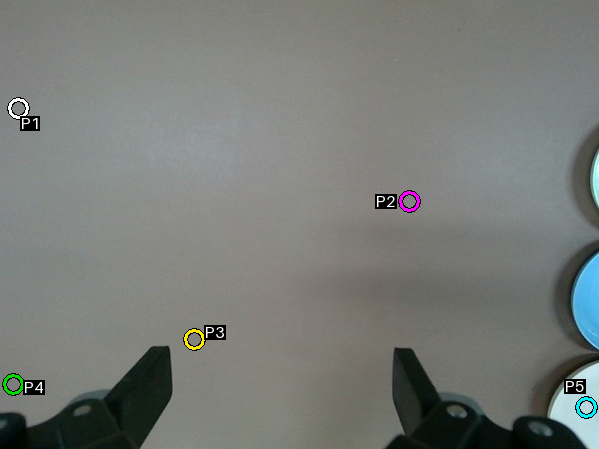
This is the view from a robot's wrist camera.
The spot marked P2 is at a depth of 0.604 m.
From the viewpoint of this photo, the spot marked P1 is 0.604 m away.
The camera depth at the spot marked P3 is 0.636 m.
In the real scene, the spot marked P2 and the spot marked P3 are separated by 0.424 m, point to point.
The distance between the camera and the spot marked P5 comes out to 0.614 m.
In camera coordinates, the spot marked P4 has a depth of 0.650 m.
